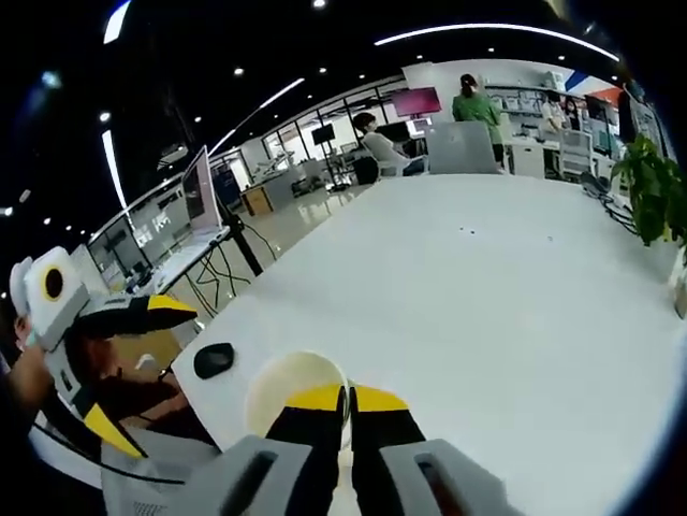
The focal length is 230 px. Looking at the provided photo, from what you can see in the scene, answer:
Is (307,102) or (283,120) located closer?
(307,102)

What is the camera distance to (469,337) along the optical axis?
258 mm

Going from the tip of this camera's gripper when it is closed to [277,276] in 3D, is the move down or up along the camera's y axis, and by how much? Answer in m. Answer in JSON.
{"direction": "up", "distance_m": 0.054}

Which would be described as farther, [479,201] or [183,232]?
[183,232]

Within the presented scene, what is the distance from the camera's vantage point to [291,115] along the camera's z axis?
15.043 ft

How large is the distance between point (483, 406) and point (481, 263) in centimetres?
26.5

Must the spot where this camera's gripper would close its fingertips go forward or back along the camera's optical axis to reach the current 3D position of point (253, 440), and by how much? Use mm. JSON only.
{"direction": "back", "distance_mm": 76}

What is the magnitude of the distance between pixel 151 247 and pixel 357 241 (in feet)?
18.970

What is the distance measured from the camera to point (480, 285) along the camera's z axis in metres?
0.323

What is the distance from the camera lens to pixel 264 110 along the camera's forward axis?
12.961ft

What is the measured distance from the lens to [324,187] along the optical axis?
484.4 cm

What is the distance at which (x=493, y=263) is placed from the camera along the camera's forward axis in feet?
1.152

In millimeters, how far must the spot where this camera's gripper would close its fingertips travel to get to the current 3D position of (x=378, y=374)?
153

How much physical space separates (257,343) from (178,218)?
227.71 inches

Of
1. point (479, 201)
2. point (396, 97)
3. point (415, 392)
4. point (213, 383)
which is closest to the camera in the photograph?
point (415, 392)

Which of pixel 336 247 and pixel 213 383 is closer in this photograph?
pixel 213 383

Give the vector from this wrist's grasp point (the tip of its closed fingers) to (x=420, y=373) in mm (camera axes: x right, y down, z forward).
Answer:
(79, 62, 116)

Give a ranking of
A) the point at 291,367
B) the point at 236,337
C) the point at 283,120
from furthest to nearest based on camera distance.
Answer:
the point at 283,120
the point at 236,337
the point at 291,367

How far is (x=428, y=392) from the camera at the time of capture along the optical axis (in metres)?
0.219

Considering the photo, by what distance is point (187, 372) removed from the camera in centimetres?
35.8

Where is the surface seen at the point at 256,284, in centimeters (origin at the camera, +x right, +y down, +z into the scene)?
(-23.7, 2.2, 57.0)

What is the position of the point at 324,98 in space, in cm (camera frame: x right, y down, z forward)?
(-49.4, -431.9, 423.4)

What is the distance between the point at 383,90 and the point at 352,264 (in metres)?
5.573

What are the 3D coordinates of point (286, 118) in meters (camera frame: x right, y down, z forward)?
(-1.517, -4.049, 4.653)

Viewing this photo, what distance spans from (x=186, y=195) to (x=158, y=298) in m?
0.722

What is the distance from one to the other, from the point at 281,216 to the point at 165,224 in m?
3.170

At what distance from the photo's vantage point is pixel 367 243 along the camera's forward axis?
0.556 meters
